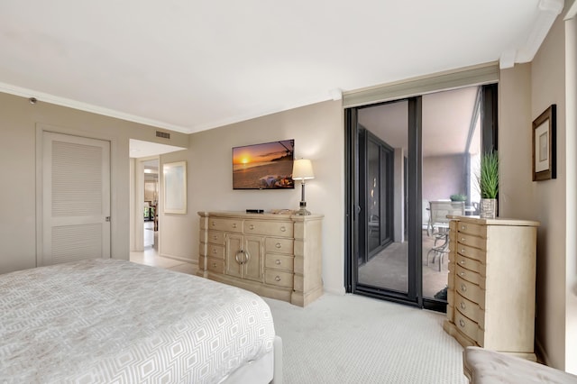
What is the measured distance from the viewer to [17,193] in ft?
10.4

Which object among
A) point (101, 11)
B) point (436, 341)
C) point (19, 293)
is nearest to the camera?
point (19, 293)

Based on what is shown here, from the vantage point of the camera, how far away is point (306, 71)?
2.79m

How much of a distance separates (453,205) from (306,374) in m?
2.41

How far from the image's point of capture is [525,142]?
2.39m

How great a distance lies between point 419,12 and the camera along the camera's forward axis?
1.90m

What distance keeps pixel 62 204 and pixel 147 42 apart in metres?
2.68

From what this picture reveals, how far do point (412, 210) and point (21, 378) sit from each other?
3.16 meters

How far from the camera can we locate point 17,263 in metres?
3.16

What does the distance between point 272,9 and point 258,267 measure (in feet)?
8.97

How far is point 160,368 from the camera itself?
3.32 ft

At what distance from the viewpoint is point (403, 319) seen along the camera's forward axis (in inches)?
105

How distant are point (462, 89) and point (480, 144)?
2.11 feet

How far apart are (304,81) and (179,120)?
252 cm

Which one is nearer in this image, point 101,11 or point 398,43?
point 101,11

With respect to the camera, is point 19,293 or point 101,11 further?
point 101,11

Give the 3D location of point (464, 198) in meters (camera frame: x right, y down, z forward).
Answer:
(2.00, 0.08, 3.00)

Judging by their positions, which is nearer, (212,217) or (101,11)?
(101,11)

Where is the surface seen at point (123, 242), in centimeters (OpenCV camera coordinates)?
(-257, 79, 413)

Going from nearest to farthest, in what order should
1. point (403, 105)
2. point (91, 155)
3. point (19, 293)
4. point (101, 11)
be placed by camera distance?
point (19, 293) → point (101, 11) → point (403, 105) → point (91, 155)

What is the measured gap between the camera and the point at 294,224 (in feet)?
10.3

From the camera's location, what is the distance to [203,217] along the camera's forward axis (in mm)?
4039

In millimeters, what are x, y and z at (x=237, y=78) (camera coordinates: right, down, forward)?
(-570, -1266, 2961)
